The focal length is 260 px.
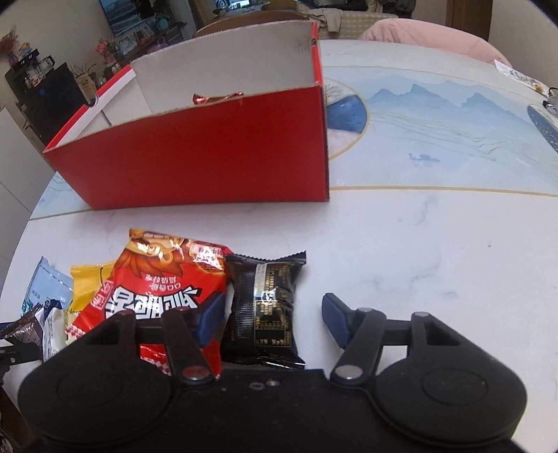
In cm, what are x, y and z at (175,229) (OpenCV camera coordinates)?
(-9.1, -0.8, 22.9)

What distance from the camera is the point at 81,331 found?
11.9cm

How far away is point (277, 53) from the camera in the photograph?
0.901 ft

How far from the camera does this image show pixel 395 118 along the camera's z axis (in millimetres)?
266

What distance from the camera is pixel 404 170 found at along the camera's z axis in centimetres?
22.1

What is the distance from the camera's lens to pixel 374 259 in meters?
0.182

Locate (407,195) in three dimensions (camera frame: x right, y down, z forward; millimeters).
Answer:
(118, -38, 206)

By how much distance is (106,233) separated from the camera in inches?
9.64

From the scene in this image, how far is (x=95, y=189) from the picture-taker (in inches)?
8.99

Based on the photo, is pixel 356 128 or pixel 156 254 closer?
pixel 156 254

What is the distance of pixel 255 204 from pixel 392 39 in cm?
73.0

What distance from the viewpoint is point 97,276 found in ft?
0.612

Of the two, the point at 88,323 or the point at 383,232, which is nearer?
the point at 88,323

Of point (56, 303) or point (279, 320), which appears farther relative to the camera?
point (56, 303)

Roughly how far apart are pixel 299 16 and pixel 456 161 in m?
0.837

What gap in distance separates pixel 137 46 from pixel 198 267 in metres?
3.906

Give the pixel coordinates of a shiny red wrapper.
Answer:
(216, 98)

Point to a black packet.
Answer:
[266,310]

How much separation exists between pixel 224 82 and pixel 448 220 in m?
0.330

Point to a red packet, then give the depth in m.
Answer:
[160, 285], 0.153 m
